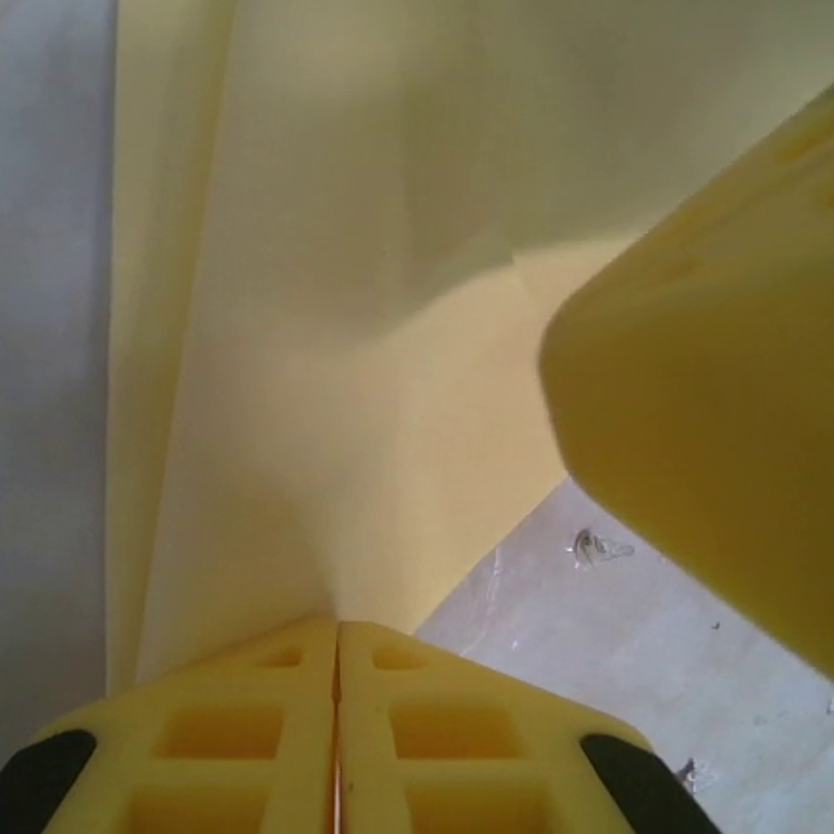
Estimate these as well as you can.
[request] Estimate how far the layered paper located at (306, 265) sits to the left or right of the gripper tips. (in mm) Tell me briefly.
[reply] Just about 4 millimetres left.
[request] In this picture, how far from the camera is the layered paper located at (306, 265) in mm? Tell me briefly.
[reply] 86 millimetres, roughly.
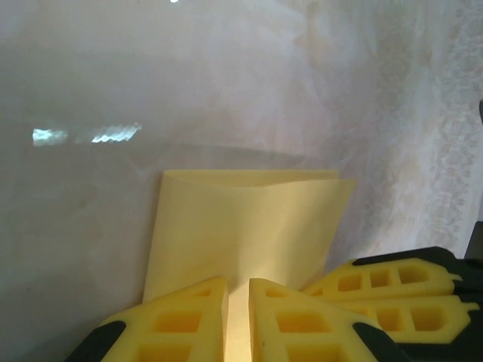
[request] Estimate how far the paper located at (249, 219) sits to the left or right of the gripper tips. (in mm) Tell me briefly.
[reply] Just about 3 millimetres right.
[request] In this picture, how far from the camera is the paper located at (249, 219) in mm? Tell me briefly.
[reply] 99 millimetres, roughly.
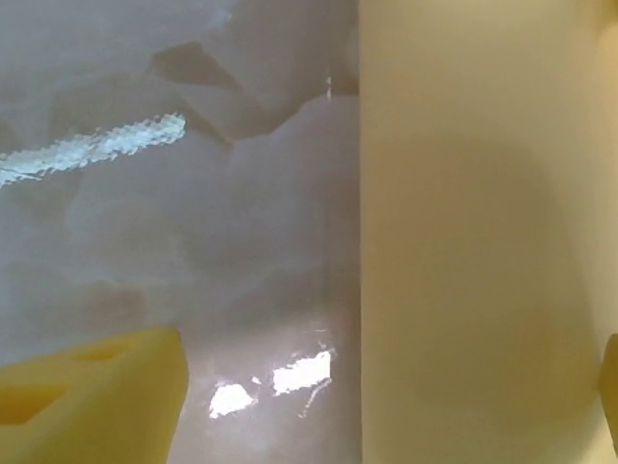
[request] Estimate how far the paper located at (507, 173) sits to the left or right of the gripper tips. (in mm) Tell me briefly.
[reply] Just about 24 millimetres right.
[request] In this picture, how far from the camera is the paper in mm? Tell me briefly.
[reply] 114 millimetres, roughly.
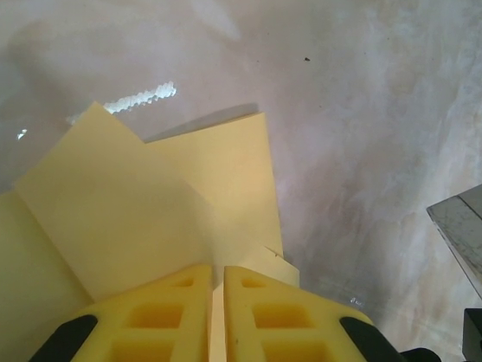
[request] Estimate how far the paper located at (234, 171) sits to the left or right of the gripper tips. (in mm) Tell me briefly.
[reply] Just about 5 millimetres right.
[request] In this picture, how far from the camera is the paper located at (234, 171) in mm? Tell me briefly.
[reply] 100 millimetres, roughly.
